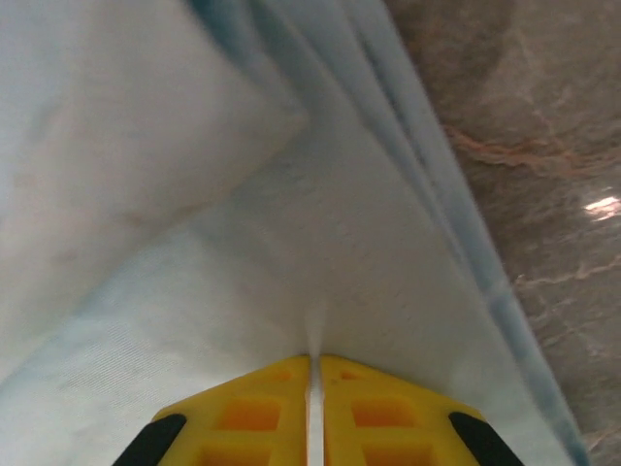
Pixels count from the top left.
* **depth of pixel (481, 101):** 5.8 centimeters
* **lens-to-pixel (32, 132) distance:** 7.6 centimeters
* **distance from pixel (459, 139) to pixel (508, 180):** 1.1 centimeters
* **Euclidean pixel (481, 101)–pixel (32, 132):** 8.5 centimeters
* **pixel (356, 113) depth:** 6.2 centimeters
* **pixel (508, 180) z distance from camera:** 6.3 centimeters
